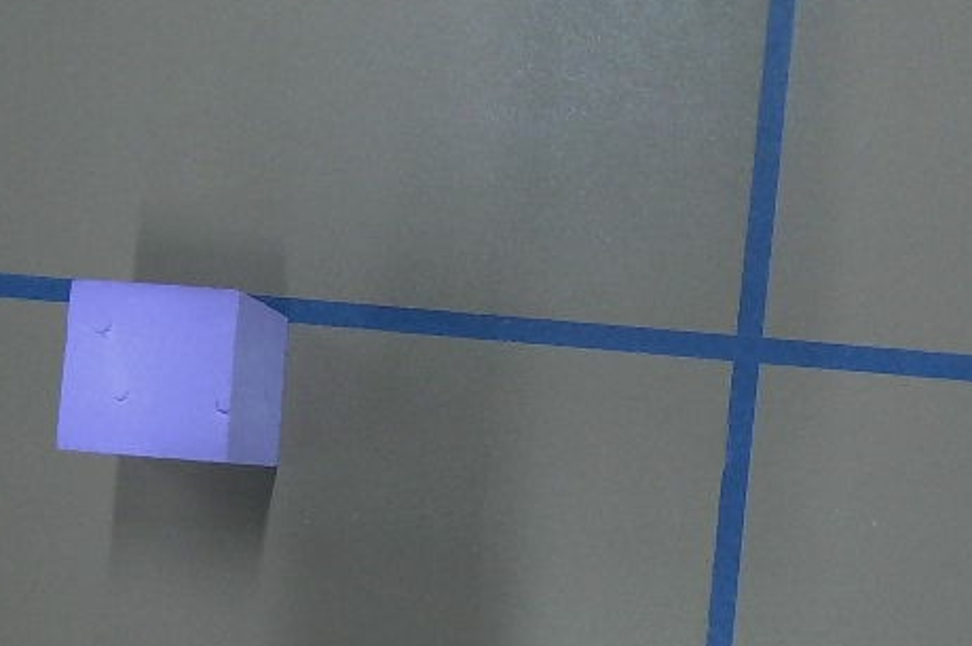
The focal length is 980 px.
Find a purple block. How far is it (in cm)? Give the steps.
Pixel: (176, 368)
Endpoints: (65, 364), (282, 380)
Size in pixels = sqrt((282 - 65)**2 + (380 - 364)**2) = 218 px
Physical size ~ 8.0 cm
Distance = focal length * physical size / size in pixels = 980 * 8.0 / 218 = 36.0 cm
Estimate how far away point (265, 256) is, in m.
0.40
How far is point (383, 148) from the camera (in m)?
0.40
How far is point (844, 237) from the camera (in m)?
0.38
